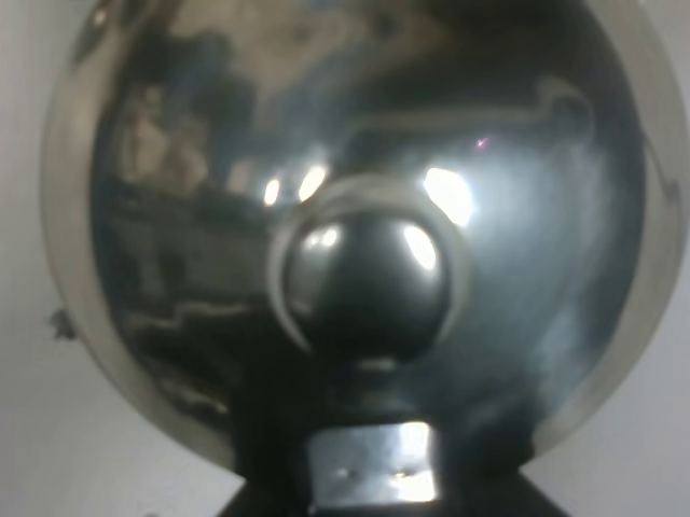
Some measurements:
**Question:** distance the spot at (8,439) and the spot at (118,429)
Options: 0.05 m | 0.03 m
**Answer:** 0.03 m

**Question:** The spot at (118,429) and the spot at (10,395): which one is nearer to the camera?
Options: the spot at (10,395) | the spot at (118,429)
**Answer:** the spot at (10,395)

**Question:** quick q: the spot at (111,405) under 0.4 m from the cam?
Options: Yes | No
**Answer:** Yes

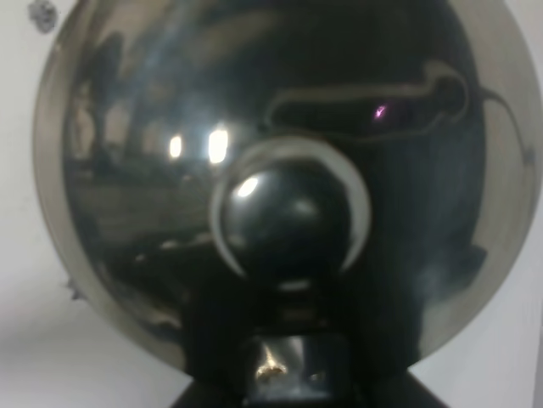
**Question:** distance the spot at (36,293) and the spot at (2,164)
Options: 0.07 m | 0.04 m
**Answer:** 0.04 m

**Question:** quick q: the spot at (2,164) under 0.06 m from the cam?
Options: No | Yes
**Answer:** No

